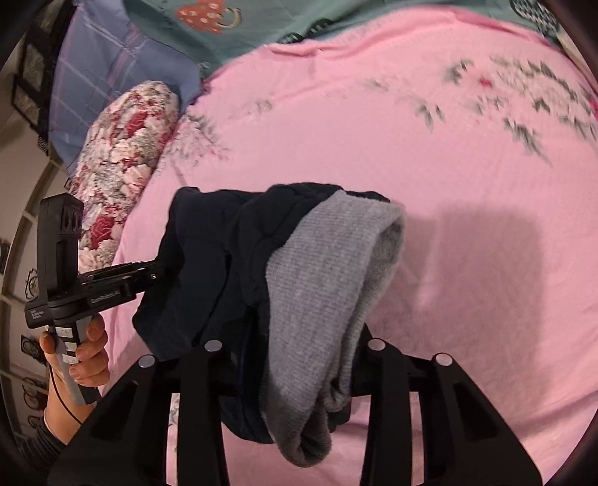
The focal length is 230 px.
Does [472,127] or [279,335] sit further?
[472,127]

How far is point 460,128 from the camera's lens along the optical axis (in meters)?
0.151

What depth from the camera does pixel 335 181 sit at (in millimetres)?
197

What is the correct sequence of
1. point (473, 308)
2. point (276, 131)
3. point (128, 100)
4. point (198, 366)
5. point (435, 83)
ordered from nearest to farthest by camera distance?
point (198, 366) < point (473, 308) < point (435, 83) < point (276, 131) < point (128, 100)

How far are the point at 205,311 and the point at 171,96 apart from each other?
0.621m

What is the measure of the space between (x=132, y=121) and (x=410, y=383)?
0.679 meters

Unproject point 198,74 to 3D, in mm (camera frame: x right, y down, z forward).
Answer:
(-247, -427, 425)

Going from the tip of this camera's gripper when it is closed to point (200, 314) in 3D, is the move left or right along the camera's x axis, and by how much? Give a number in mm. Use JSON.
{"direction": "left", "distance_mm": 71}

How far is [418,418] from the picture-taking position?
9.1 cm

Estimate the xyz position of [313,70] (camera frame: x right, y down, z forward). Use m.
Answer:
(0.026, -0.265, 0.278)

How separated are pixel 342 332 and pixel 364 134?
197 mm

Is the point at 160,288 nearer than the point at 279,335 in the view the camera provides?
No

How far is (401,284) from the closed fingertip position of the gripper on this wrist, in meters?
0.068

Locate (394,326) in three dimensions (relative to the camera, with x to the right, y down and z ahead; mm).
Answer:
(61, 51, 127)

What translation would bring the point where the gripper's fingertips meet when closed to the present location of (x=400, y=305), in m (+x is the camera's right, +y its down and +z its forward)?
(0.064, 0.002, 0.001)

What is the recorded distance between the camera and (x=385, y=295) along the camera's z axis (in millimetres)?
138

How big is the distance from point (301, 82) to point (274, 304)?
1.090 feet

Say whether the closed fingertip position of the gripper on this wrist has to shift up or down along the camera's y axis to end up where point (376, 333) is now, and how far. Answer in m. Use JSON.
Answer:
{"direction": "down", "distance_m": 0.019}

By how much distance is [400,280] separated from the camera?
0.449 ft

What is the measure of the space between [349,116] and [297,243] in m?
0.203

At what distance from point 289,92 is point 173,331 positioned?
333 mm

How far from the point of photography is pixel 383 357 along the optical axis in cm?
7.0

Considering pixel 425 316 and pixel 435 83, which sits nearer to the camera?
pixel 425 316

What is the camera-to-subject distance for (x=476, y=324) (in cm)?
10.0

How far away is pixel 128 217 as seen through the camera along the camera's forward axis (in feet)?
1.422

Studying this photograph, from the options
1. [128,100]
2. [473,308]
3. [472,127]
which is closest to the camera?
[473,308]

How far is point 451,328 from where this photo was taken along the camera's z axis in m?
0.108
